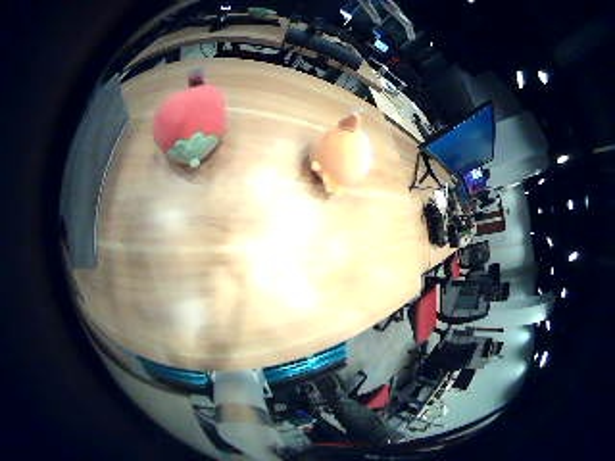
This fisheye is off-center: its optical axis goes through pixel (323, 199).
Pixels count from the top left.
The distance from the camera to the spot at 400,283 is 13.7 in.
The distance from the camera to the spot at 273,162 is 9.8 in.
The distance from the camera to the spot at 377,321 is 11.1 in.
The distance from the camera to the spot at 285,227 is 9.3 in.
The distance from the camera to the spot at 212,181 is 7.6 in.
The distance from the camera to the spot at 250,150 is 9.2 in.
